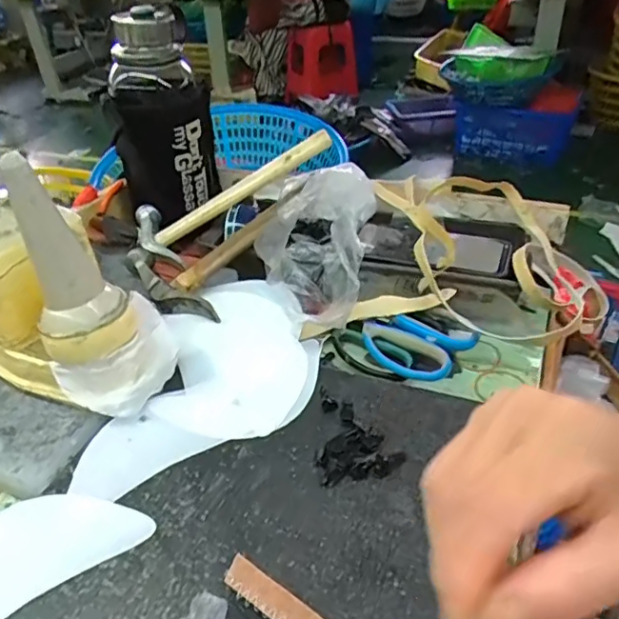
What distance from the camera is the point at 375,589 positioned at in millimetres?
326

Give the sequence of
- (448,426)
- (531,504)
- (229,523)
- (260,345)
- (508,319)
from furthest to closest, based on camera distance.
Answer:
(508,319), (260,345), (448,426), (229,523), (531,504)

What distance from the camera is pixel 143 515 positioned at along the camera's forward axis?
0.369 metres

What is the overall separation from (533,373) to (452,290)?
10.6 centimetres

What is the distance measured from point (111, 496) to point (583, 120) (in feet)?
8.706

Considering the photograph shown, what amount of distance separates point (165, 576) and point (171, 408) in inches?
5.54

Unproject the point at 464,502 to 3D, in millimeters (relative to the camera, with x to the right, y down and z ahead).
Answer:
(48, 60, 173)

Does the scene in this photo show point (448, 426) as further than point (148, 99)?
No

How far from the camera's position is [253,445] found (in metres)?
0.417

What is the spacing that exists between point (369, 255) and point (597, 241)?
167.1 centimetres

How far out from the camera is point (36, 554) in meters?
0.349

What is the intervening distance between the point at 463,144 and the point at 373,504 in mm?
2495

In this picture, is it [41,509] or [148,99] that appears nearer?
[41,509]

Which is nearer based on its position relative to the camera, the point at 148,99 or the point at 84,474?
the point at 84,474

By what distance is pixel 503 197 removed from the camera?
0.620m

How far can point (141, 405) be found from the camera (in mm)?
445

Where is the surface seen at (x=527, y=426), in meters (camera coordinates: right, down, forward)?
(0.071, 0.038, 0.180)

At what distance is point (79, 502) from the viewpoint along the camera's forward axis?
1.239 feet

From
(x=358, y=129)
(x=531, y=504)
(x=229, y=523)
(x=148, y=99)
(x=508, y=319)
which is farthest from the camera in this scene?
(x=358, y=129)

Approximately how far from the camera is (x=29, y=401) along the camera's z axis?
0.455 meters

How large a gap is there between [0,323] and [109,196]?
0.298 m

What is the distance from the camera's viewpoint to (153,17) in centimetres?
59.7

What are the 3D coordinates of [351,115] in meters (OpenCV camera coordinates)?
(0.200, -0.913, 2.612)
